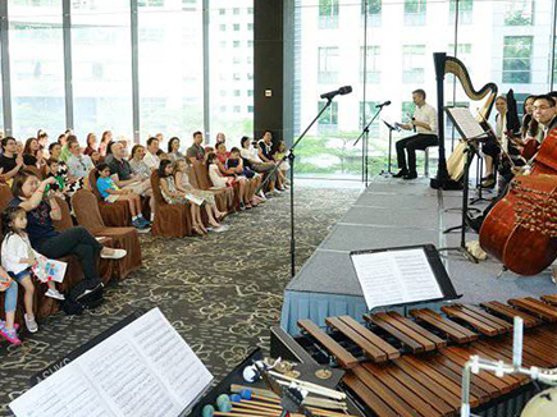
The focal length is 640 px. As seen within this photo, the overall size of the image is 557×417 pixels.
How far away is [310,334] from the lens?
278cm

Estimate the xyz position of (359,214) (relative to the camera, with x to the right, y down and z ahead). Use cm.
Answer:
(87, 6, 689)

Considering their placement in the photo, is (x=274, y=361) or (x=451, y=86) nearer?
(x=274, y=361)

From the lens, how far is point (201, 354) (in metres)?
4.40

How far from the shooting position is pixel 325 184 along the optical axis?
1381cm

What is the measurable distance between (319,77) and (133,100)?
13.6 ft

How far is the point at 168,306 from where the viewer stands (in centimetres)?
551

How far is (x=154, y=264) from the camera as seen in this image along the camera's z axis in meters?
6.98

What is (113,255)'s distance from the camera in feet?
19.7

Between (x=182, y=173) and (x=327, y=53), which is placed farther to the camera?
(x=327, y=53)

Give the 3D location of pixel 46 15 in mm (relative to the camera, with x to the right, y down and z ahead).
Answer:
(-5119, -4260, 14291)

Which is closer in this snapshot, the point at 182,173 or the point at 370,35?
the point at 182,173

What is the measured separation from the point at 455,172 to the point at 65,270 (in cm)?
563

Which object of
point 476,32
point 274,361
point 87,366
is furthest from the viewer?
point 476,32

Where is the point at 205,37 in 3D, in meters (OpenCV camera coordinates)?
(-1.60, -3.75, 14.06)

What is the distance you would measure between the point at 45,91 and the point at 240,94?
4370 mm

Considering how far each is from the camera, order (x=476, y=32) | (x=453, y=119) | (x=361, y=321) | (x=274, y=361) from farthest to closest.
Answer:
(x=476, y=32) > (x=453, y=119) > (x=361, y=321) > (x=274, y=361)

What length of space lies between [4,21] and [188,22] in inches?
160

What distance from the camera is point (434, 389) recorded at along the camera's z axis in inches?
88.9

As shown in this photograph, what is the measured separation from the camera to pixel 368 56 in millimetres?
13496

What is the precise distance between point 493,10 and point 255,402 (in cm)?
1212

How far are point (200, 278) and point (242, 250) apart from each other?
1314 mm

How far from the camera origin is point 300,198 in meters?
11.8
